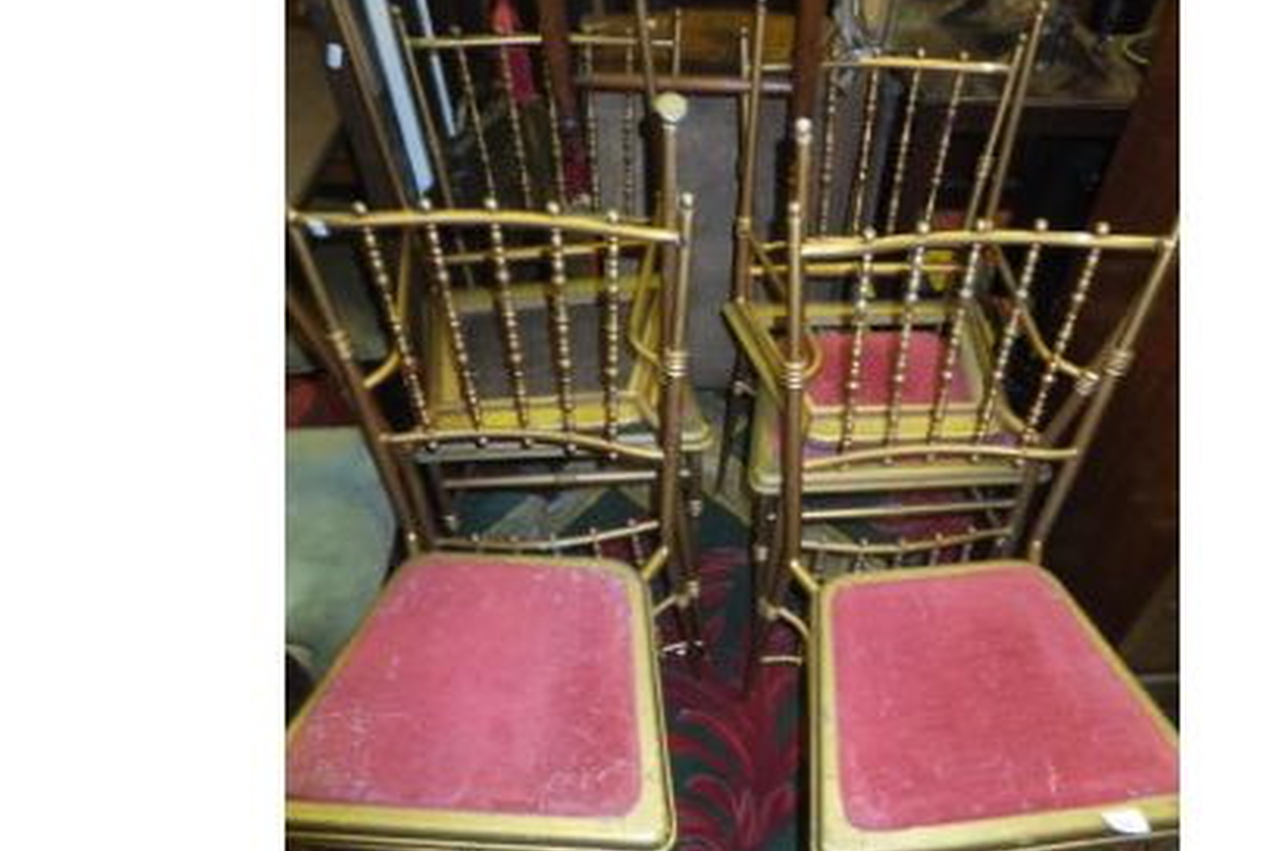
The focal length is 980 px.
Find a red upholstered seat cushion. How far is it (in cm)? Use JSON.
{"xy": [483, 696], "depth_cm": 86.6}
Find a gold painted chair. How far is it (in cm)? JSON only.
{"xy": [962, 636], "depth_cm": 92.1}
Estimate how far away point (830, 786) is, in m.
0.83
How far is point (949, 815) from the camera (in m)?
0.82
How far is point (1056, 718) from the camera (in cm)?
87.0
